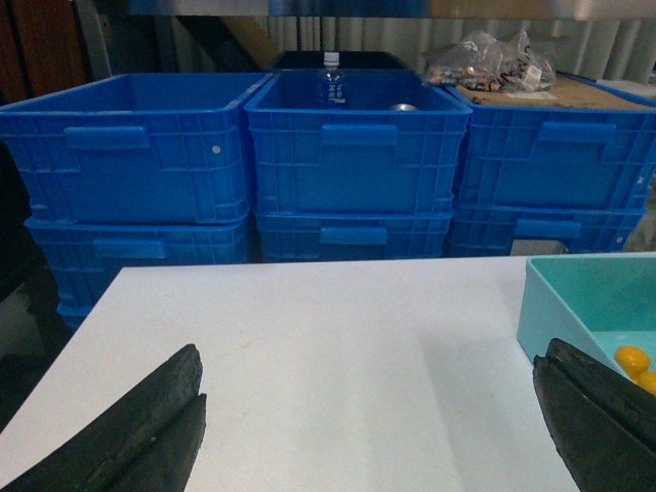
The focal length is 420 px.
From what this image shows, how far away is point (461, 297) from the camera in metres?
0.545

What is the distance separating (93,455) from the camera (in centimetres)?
6.6

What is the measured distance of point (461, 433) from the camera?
0.366 metres

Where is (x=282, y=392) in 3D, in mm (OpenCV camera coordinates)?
(-54, 133, 407)

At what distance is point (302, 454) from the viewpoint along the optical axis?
1.141ft

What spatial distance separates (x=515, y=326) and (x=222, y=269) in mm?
395

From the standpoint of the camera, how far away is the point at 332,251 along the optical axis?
66.9cm

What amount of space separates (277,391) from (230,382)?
49 mm

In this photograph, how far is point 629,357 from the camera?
368mm

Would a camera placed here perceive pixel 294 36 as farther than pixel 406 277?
Yes

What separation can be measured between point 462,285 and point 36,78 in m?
0.815

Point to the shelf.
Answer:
[339,7]

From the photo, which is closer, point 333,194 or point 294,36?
point 333,194

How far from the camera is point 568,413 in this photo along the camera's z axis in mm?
91

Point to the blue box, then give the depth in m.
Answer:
(554,308), 0.381 m

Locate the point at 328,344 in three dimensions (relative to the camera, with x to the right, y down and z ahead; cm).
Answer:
(-1.0, 9.9, 46.7)

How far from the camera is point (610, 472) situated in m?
0.080

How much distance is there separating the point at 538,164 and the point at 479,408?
0.424m

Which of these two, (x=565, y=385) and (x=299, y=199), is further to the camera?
(x=299, y=199)
